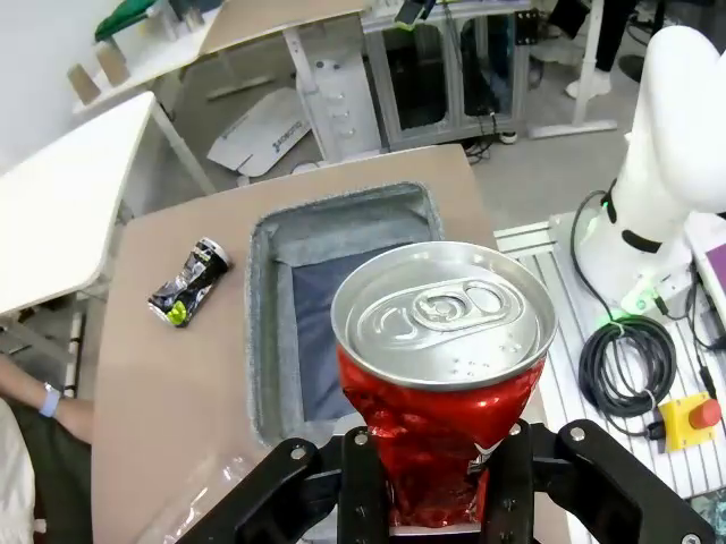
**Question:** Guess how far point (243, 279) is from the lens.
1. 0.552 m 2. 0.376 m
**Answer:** 1.

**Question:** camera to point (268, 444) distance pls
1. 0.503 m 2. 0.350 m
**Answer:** 2.

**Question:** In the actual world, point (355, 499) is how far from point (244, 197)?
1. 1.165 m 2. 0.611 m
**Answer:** 2.

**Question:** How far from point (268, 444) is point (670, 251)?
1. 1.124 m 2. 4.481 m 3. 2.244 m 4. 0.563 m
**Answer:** 4.

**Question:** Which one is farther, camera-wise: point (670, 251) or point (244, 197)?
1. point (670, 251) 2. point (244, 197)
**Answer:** 2.

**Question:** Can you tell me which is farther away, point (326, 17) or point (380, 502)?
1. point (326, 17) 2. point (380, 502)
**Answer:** 1.

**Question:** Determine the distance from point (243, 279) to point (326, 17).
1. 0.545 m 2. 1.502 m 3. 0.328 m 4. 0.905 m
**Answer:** 4.

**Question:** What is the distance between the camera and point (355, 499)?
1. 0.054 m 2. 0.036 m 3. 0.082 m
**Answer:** 3.

